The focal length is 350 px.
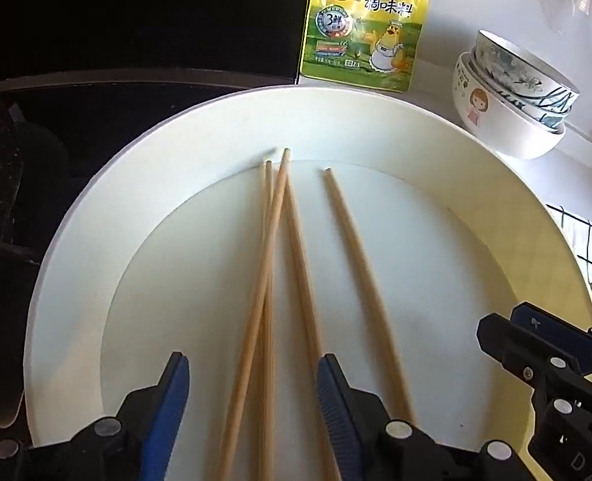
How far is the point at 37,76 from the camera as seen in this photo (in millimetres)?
308

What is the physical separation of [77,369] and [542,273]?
26.9 centimetres

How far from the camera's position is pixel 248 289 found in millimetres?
182

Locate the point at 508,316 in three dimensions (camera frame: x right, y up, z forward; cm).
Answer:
(14.4, -4.7, 20.1)

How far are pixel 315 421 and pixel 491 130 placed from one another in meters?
0.298

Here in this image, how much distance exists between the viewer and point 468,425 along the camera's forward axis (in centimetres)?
15.9

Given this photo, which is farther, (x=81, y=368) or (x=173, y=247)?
(x=173, y=247)

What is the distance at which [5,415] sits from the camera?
0.133m

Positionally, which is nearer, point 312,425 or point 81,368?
point 81,368

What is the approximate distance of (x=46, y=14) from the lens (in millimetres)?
242

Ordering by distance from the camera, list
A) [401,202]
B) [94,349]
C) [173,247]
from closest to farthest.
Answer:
[94,349], [173,247], [401,202]

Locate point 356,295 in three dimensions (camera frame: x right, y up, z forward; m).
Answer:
(0.034, -0.030, 0.191)

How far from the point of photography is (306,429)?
147 mm

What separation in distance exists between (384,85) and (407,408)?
0.327m

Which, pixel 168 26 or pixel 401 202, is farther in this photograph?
pixel 168 26

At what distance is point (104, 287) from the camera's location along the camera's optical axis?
0.515 feet

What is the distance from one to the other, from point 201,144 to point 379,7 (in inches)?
10.37

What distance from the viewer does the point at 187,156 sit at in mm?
187

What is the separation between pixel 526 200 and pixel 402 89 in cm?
22.5

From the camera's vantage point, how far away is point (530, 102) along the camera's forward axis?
0.807ft

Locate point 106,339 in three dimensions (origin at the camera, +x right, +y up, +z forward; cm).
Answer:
(-9.6, -5.0, 15.5)

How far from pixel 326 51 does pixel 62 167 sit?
0.911 feet

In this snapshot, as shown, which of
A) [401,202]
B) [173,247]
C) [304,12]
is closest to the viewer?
[173,247]
